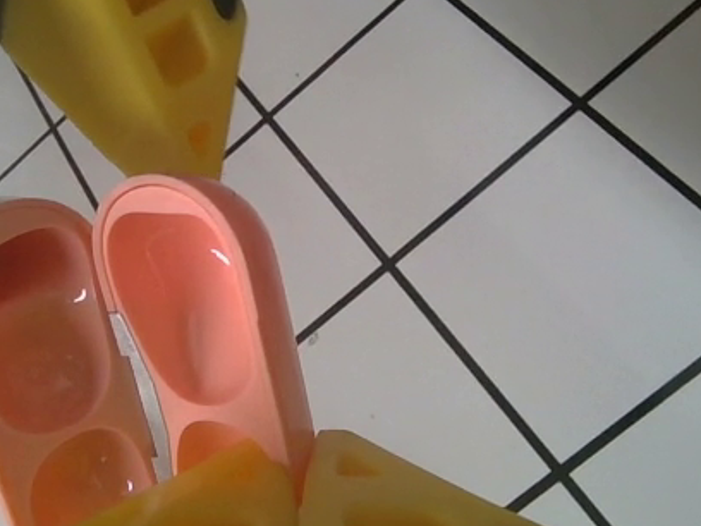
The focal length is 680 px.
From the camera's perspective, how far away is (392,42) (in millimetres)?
315

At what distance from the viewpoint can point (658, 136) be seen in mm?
264

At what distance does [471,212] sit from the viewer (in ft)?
0.919

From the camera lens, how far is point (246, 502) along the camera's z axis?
0.073 metres

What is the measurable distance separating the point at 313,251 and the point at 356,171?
0.041 meters

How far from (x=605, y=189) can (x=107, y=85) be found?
0.684ft

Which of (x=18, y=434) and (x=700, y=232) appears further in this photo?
(x=700, y=232)

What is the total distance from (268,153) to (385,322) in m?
0.101

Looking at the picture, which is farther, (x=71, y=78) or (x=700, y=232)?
(x=700, y=232)

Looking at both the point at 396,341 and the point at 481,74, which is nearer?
the point at 396,341

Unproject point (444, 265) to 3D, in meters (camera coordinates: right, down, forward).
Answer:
(0.037, 0.001, 0.278)

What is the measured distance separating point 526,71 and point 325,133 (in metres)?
0.091

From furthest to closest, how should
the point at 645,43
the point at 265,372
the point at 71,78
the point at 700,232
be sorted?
the point at 645,43 > the point at 700,232 > the point at 71,78 > the point at 265,372

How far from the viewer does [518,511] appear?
24.5 cm

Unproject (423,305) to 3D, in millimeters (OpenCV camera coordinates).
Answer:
(29, 17, 276)

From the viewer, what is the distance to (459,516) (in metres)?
0.071

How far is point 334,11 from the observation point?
1.090 ft

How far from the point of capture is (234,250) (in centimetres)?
7.5

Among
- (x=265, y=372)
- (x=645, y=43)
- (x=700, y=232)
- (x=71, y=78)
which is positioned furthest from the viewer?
(x=645, y=43)

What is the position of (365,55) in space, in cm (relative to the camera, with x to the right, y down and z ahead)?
(0.7, -9.8, 31.8)

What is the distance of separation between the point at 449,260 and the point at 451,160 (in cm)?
4.4

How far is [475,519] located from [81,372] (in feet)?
0.191

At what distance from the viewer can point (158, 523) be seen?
0.070 m
